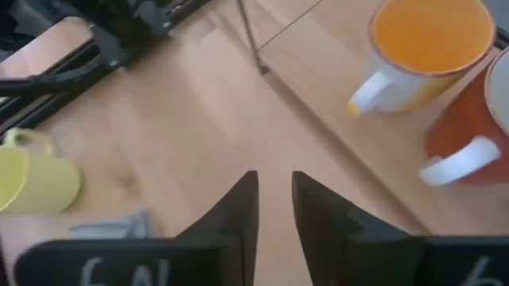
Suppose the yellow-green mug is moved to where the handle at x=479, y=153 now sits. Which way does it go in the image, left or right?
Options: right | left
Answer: right
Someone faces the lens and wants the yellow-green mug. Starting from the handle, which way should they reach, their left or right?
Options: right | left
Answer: right
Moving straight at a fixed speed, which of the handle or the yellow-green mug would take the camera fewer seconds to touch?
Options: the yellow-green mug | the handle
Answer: the handle
